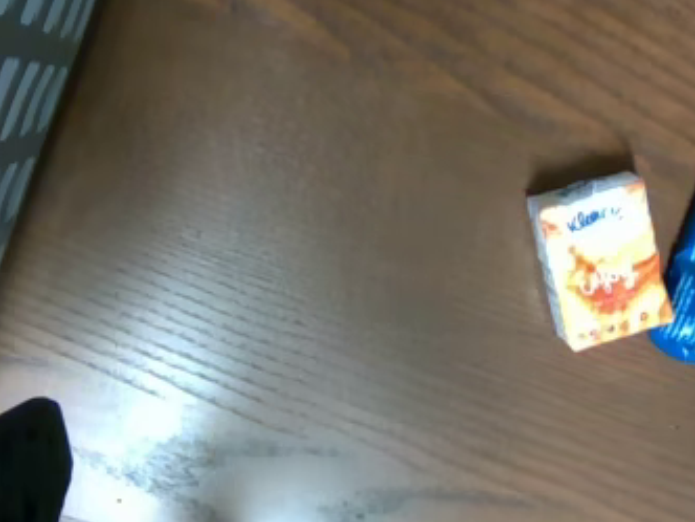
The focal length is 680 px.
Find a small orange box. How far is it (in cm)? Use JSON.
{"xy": [589, 216], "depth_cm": 31.1}
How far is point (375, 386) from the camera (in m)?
0.337
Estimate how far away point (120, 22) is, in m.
0.304
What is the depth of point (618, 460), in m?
0.359
